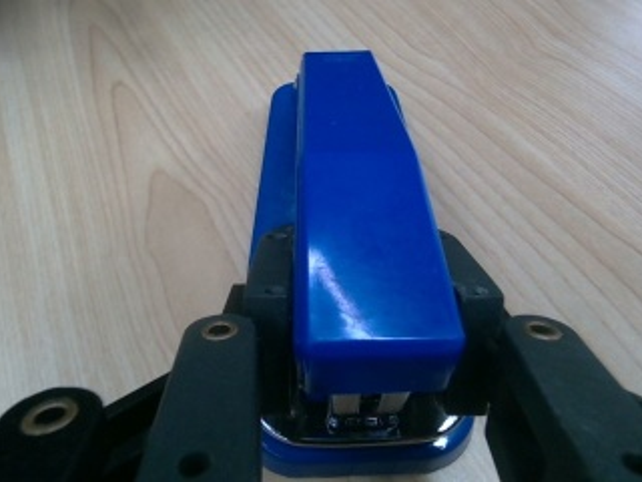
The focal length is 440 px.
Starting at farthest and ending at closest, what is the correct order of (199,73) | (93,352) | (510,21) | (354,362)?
(510,21) > (199,73) > (93,352) > (354,362)

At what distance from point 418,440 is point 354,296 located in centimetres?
3.2

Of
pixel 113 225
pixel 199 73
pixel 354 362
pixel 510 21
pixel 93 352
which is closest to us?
pixel 354 362

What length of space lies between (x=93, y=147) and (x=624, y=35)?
0.804 ft

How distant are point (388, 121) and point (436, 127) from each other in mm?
77

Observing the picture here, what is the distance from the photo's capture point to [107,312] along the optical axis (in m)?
0.127

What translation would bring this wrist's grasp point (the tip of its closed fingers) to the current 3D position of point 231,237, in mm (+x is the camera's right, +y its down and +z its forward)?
(-38, -7, 30)

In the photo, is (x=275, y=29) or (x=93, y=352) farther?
(x=275, y=29)

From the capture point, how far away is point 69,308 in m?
0.128

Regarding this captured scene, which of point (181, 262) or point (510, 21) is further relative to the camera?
point (510, 21)

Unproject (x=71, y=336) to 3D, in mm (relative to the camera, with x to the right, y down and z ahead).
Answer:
(-71, 27, 123)

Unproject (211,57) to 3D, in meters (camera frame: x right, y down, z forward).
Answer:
(-0.050, -0.083, 0.198)

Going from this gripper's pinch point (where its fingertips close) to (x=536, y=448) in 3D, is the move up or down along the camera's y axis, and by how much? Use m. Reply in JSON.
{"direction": "down", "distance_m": 0.022}

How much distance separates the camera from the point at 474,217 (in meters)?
0.147

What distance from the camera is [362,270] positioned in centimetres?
7.4

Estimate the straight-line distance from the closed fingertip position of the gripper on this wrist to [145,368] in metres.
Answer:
0.063

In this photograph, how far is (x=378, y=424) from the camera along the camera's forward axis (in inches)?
3.19

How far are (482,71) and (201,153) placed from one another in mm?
127

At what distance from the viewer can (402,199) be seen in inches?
3.35

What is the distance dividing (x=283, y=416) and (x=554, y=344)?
48 mm

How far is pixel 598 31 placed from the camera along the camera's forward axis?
210 millimetres

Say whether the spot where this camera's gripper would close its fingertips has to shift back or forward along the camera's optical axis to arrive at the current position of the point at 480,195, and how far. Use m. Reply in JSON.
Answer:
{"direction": "forward", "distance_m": 0.040}

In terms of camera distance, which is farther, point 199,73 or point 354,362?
point 199,73

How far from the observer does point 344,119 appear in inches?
4.09

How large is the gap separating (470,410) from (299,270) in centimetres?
4.0

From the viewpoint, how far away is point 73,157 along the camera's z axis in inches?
6.39

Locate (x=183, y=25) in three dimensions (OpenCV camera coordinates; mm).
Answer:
(-67, -105, 212)
